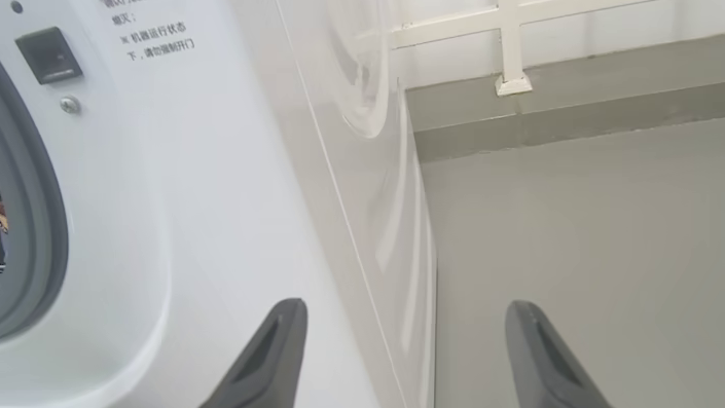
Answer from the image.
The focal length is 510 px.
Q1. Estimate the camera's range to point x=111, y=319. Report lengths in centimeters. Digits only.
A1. 32.9

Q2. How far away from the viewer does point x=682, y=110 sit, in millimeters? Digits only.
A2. 957

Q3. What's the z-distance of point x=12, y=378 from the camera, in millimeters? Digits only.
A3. 377

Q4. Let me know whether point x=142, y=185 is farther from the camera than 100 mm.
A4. Yes

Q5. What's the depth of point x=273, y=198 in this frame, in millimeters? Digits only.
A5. 242

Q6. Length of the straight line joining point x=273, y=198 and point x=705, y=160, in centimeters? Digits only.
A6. 87.9

